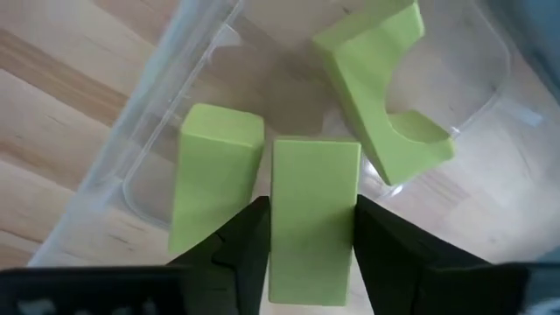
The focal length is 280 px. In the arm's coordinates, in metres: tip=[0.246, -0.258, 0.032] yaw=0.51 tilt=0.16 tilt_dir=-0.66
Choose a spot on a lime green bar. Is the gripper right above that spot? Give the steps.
Lime green bar: at (312, 218)
Where the gripper would land: (313, 206)
Error right in the image: about -0.002 m
Error up in the image: about 0.003 m
Image right, in the arm's axes = (cos(yaw), sin(yaw)) = (cos(0.51), sin(0.51)) = (0.873, 0.488)
Image up, in the arm's axes = (-sin(yaw), cos(yaw)) = (-0.488, 0.873)
Move = error right * image right + error up * image up = -0.002 * (0.873, 0.488) + 0.003 * (-0.488, 0.873) = (-0.003, 0.002) m
Target = tip + move = (0.246, -0.258) + (-0.003, 0.002) = (0.243, -0.256) m
Distance to move = sqrt((-0.003)^2 + 0.002^2) = 0.004 m
Lined up (within 0.02 m)? 0.004 < 0.02, so yes
